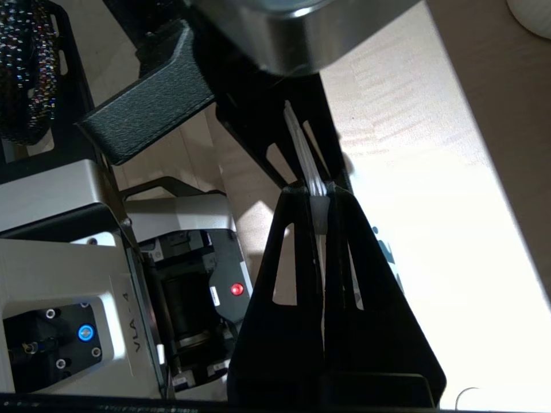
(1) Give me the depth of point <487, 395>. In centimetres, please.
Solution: 25.6 centimetres
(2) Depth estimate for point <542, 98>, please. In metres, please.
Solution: 0.287 metres
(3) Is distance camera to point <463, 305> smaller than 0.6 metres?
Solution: yep
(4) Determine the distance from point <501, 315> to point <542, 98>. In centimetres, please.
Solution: 17.4 centimetres
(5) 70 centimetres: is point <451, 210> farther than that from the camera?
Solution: nope
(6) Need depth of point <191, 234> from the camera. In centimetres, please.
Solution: 86.1 centimetres
